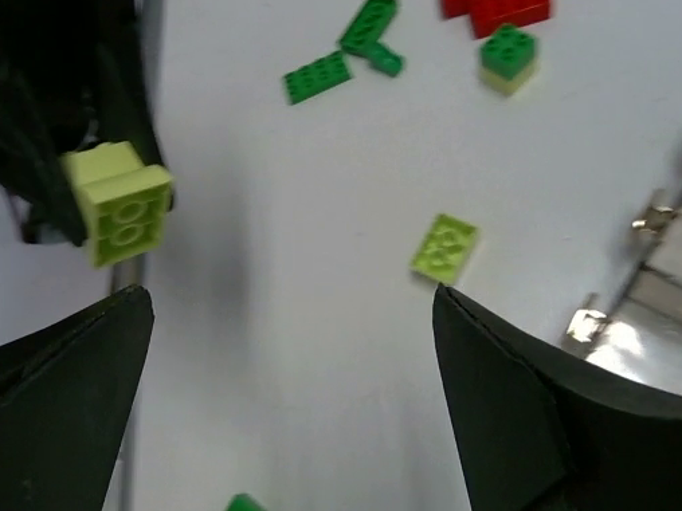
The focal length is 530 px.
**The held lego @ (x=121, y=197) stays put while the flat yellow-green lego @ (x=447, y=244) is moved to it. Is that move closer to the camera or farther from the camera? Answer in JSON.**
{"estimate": "closer"}

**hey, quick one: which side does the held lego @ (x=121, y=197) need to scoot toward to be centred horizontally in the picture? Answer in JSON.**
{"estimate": "right"}

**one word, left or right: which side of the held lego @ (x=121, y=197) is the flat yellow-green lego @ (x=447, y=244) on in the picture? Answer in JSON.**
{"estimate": "right"}

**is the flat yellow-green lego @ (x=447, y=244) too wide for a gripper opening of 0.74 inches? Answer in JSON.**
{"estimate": true}

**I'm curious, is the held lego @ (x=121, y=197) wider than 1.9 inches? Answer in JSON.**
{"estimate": false}

